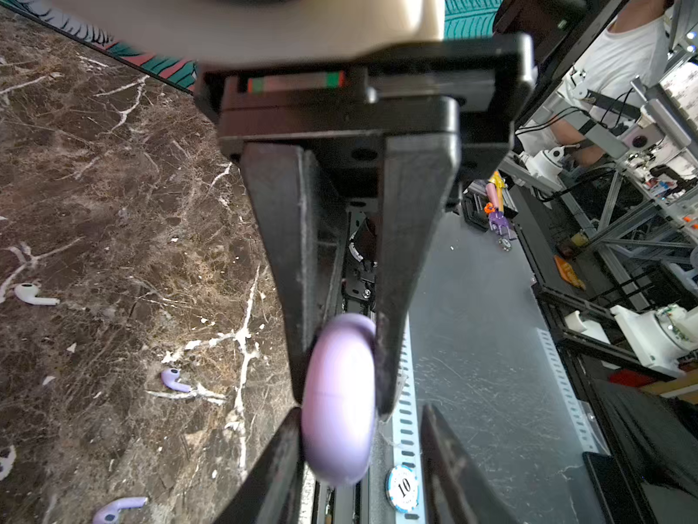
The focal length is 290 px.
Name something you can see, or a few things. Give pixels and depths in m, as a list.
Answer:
- pale lilac stemmed earbud (171,379): 0.304 m
- white stemmed earbud (29,294): 0.293 m

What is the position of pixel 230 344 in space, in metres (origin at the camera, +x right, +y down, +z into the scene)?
(-0.138, 0.090, 0.352)

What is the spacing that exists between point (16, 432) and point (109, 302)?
4.59 inches

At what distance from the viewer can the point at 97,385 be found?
28.4 cm

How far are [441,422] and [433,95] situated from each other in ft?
0.278

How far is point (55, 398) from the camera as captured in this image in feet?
0.882

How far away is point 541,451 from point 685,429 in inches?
22.63

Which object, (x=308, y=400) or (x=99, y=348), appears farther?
(x=99, y=348)

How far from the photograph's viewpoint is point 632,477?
50.2 cm

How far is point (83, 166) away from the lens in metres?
0.398

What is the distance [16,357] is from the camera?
273mm

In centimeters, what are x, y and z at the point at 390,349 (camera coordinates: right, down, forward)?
(1.2, 2.4, 8.8)

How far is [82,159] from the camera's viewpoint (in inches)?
15.87

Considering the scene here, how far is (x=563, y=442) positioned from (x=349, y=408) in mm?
588

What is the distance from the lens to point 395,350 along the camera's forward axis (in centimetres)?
8.8

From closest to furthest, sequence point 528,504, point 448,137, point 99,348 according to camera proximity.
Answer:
point 448,137, point 99,348, point 528,504

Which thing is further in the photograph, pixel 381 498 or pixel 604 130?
pixel 604 130

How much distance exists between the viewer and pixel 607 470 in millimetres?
478
